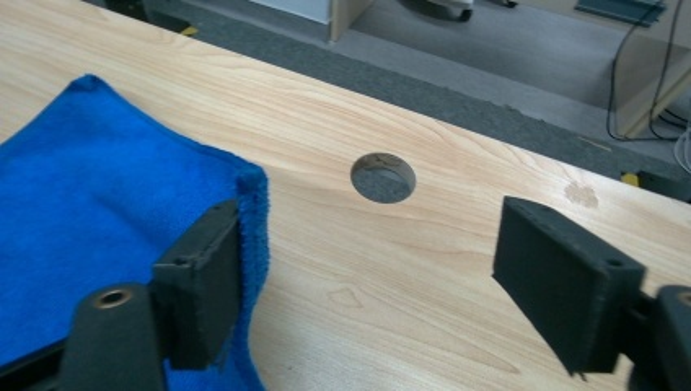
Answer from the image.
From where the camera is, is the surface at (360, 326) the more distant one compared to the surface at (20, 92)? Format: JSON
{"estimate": false}
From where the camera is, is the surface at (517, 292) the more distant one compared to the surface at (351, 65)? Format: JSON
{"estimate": false}
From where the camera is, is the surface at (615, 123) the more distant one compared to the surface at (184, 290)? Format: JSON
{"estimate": true}
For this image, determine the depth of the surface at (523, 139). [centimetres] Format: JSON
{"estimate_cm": 117.7}
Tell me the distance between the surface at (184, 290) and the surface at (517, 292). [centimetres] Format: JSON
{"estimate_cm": 7.9}
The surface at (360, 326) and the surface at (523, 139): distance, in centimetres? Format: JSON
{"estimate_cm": 116.9}
